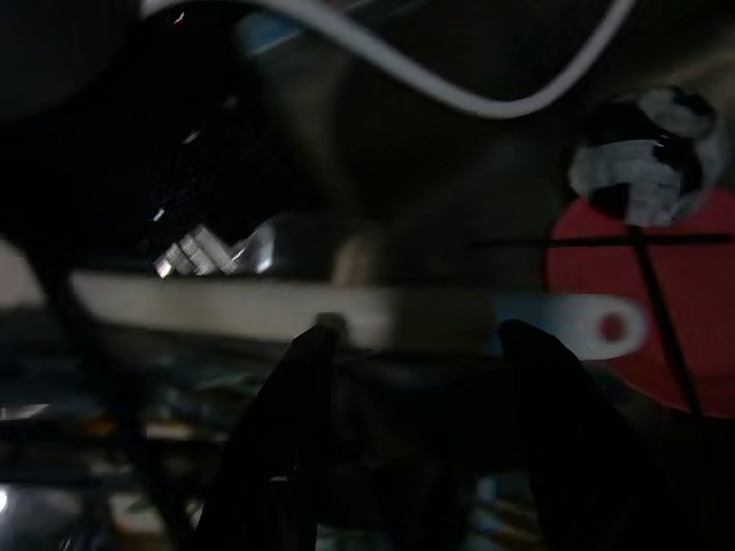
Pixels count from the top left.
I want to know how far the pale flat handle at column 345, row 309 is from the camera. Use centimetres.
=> 12.1
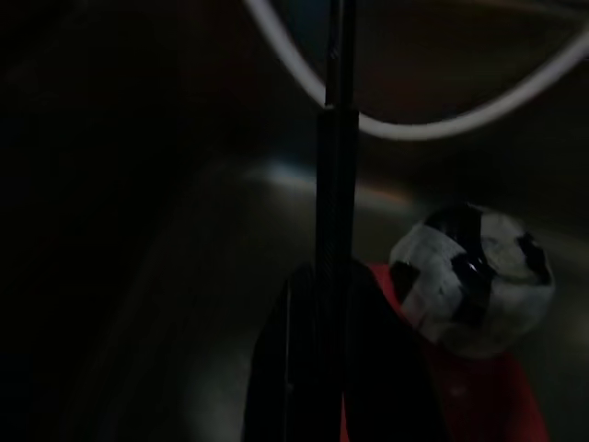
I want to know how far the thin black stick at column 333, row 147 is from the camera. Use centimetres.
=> 8.3
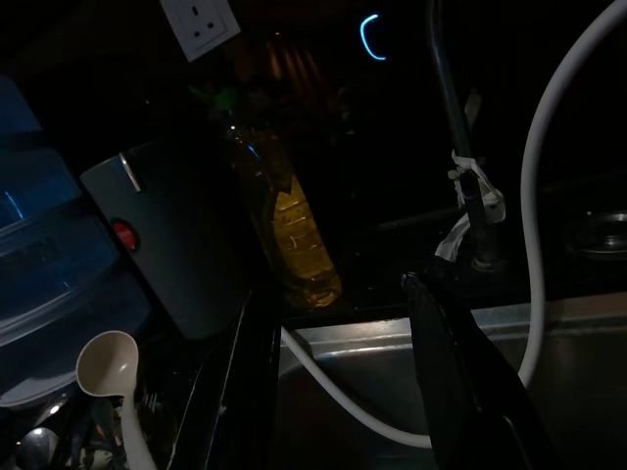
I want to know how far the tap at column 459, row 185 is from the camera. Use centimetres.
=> 35.2
